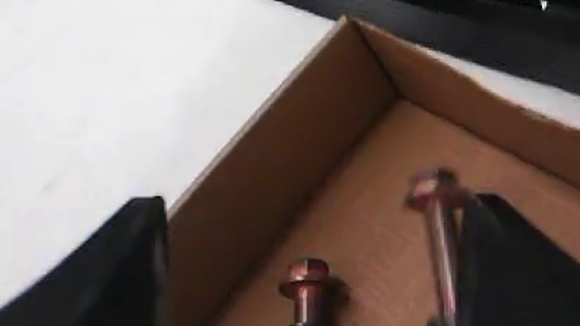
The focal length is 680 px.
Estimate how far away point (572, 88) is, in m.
0.259
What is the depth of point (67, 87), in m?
0.397
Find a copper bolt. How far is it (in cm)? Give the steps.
Position in the image: (308, 280)
Opposite edges: (295, 322), (311, 258)
Size in pixels = sqrt((311 - 295)^2 + (322 - 258)^2) = 66 px
True size ≈ 2.1 cm
Distance = focal length * true size / size in pixels = 680 * 2.1 / 66 = 21.6 cm
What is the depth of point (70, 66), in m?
0.409
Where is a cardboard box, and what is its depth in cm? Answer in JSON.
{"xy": [308, 182], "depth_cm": 27.5}
